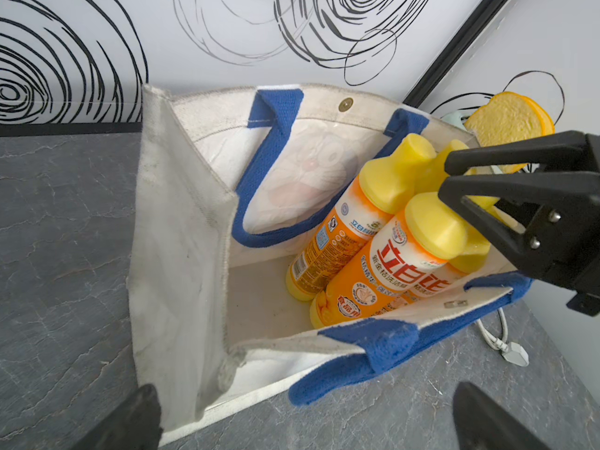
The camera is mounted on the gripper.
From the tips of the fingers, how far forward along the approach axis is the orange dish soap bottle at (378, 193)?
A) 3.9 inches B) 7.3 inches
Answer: B) 7.3 inches
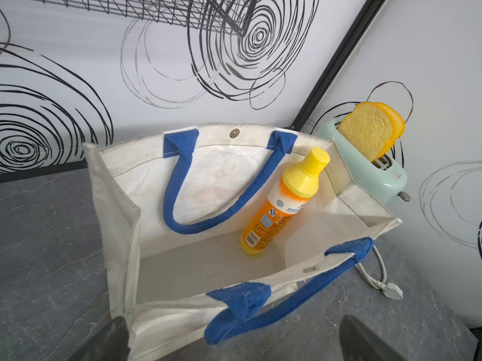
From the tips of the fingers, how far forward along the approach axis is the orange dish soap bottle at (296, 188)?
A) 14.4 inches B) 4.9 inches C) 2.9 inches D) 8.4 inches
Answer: D) 8.4 inches
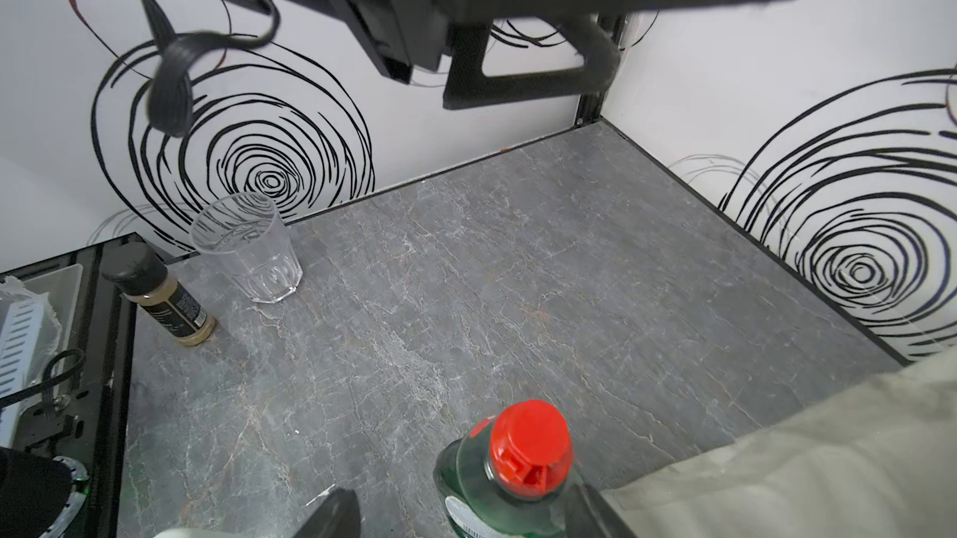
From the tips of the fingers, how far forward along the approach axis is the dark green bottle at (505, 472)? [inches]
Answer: 0.9 inches
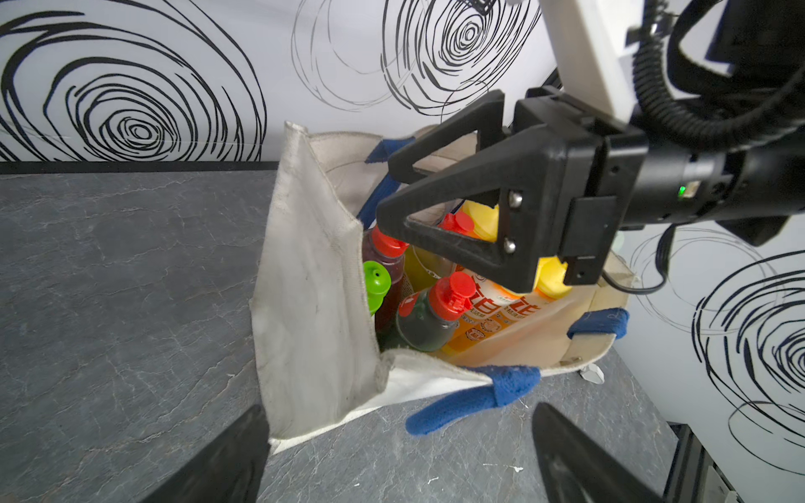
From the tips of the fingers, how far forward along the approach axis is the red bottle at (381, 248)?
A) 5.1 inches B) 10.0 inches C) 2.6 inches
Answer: A) 5.1 inches
